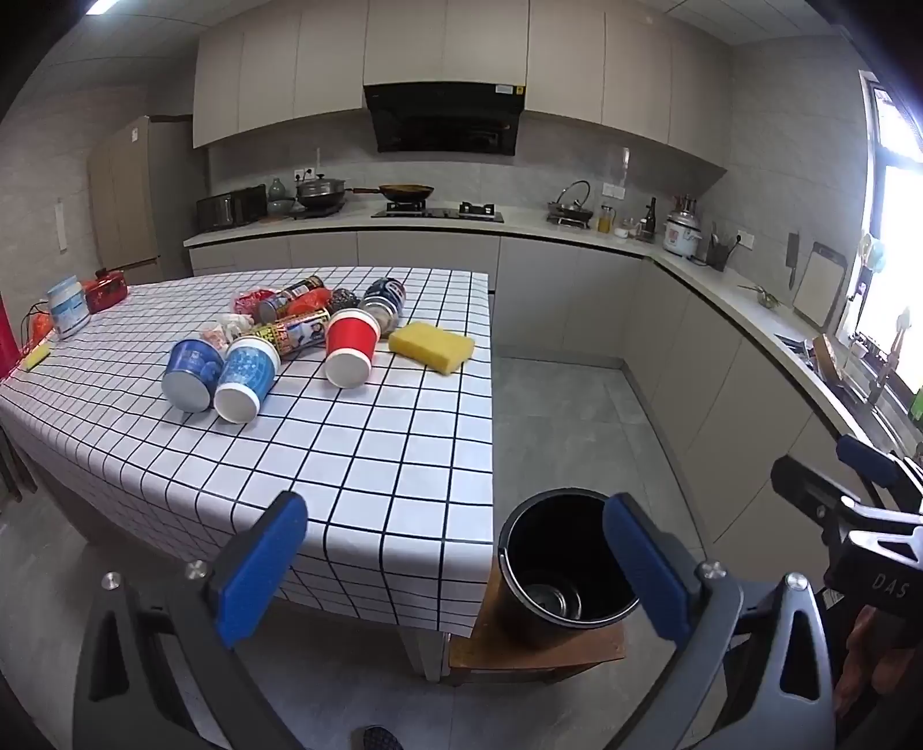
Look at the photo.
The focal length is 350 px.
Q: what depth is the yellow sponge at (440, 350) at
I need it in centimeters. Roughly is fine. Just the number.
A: 43
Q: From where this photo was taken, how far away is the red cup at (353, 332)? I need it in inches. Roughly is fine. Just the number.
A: 15
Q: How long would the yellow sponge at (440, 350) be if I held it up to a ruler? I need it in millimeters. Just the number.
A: 103
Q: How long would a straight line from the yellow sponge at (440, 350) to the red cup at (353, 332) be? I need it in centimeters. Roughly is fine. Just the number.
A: 11
